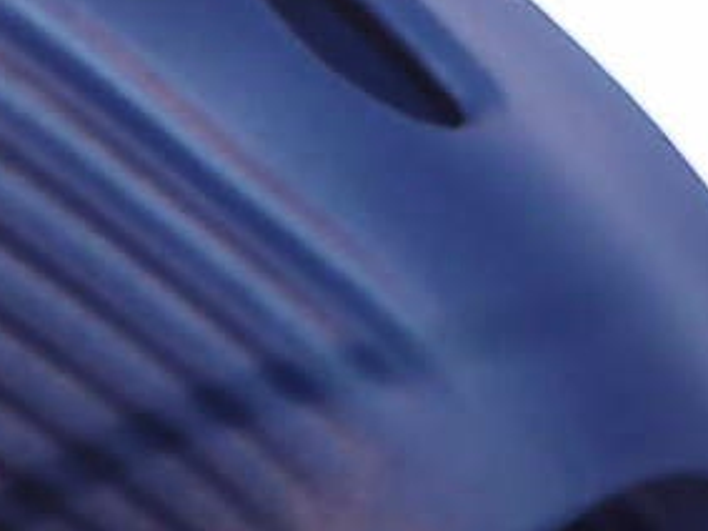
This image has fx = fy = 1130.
Question: i need the depth for point (151,374)
(Unit: metres)
Answer: 0.099 m

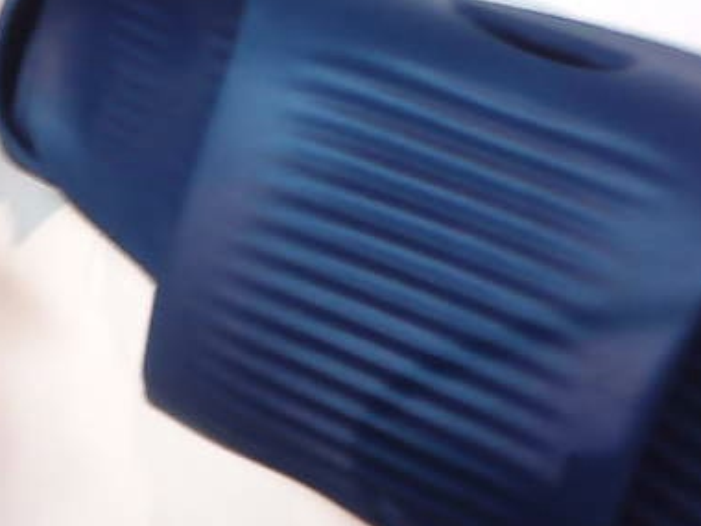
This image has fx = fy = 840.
Question: i need the depth for point (338,82)
(Unit: metres)
Answer: 0.147 m

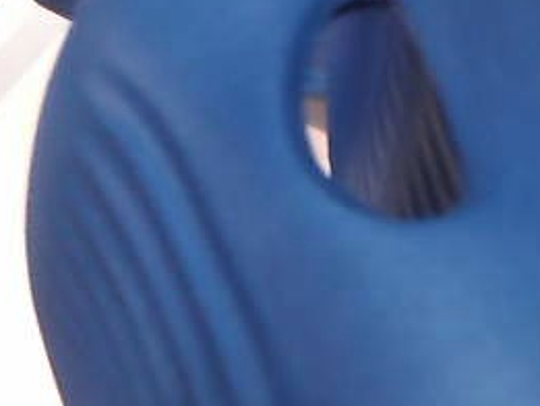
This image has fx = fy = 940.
Question: i need the depth for point (104,158)
(Unit: metres)
Answer: 0.097 m

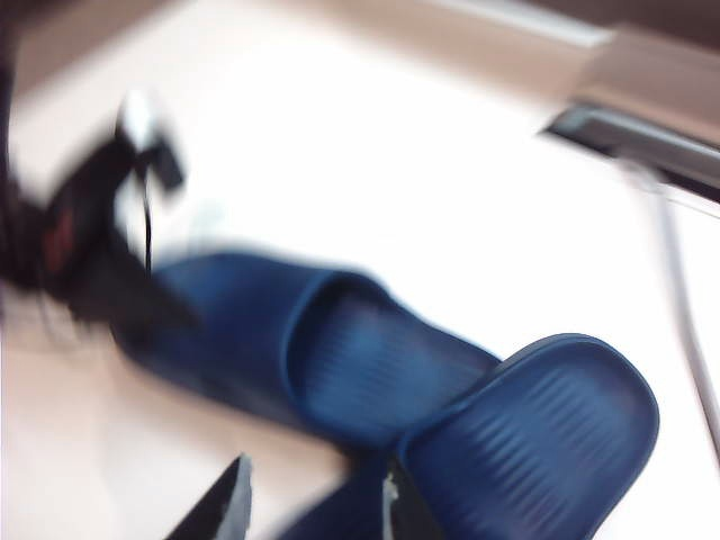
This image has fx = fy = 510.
Question: i need the depth for point (63,164)
(Unit: metres)
Answer: 0.544 m

